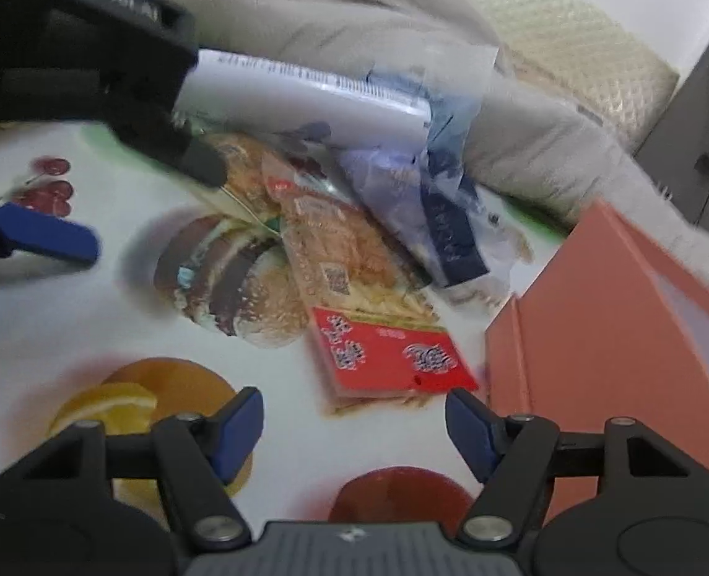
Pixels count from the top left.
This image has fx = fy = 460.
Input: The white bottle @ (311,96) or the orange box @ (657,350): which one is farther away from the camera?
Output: white bottle
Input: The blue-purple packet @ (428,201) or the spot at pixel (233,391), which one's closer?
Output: spot at pixel (233,391)
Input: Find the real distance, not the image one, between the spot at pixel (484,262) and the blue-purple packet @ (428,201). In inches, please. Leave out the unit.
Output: 2.3
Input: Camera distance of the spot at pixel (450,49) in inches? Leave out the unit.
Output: 20.4
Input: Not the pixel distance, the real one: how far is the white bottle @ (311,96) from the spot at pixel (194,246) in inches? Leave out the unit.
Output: 6.6
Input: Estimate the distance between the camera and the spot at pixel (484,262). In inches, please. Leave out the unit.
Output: 12.1
